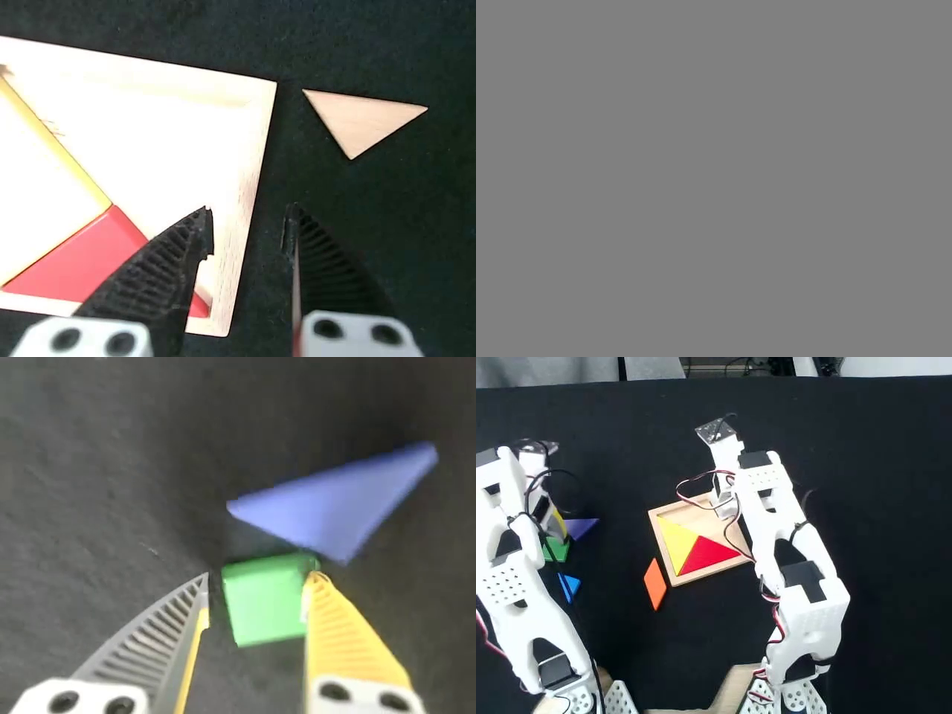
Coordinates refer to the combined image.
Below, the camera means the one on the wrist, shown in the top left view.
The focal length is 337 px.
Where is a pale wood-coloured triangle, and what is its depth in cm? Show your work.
Pixel: (362, 119)
Edge pixels: (356, 156), (365, 97)
Apparent size = sqrt((365 - 356)^2 + (156 - 97)^2) = 60 px
Actual size ≈ 2.3 cm
Depth = focal length * actual size / apparent size = 337 * 2.3 / 60 = 12.9 cm
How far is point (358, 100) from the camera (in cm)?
13.0
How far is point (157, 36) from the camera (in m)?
0.130
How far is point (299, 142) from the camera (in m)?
0.142
